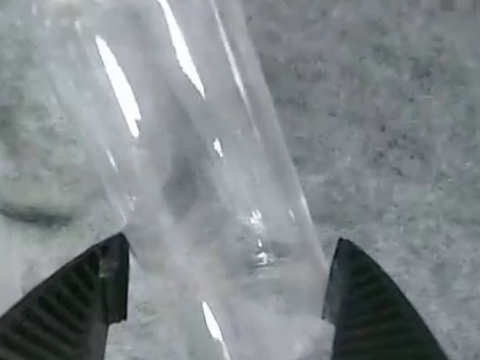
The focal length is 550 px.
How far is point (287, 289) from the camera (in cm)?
15.8
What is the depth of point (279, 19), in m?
0.134
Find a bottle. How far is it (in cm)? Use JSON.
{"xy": [139, 26], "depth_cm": 13.7}
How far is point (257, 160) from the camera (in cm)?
14.7
